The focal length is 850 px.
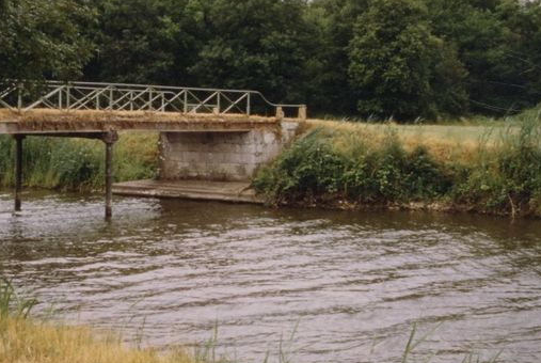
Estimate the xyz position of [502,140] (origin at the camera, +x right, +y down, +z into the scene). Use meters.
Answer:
(9.16, -1.67, 35.13)

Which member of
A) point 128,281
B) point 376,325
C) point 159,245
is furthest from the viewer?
point 159,245

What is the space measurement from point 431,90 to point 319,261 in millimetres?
43224

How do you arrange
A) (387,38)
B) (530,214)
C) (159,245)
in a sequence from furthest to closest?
(387,38) → (530,214) → (159,245)

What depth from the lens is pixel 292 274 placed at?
69.0 ft

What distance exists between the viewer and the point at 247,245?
84.8 ft

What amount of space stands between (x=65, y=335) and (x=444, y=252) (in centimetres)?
1682

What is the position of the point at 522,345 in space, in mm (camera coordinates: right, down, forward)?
(4258, 2786, 15210)

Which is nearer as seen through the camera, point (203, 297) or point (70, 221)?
point (203, 297)

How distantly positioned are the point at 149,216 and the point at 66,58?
1521 cm

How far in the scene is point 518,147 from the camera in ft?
113

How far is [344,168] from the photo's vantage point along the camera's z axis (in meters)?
37.0

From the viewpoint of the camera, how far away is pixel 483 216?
111 feet

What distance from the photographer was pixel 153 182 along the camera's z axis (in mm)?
42909

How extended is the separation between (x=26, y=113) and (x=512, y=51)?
54.5 m

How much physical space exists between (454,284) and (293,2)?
45576mm

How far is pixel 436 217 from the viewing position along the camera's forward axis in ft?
110

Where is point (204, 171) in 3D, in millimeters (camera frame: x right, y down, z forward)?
(-3353, -513, 42786)

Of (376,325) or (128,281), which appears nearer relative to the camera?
(376,325)

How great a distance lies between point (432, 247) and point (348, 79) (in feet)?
123

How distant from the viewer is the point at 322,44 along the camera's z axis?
63.9 metres

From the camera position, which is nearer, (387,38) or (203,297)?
(203,297)

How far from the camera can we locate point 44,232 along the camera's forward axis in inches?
1050
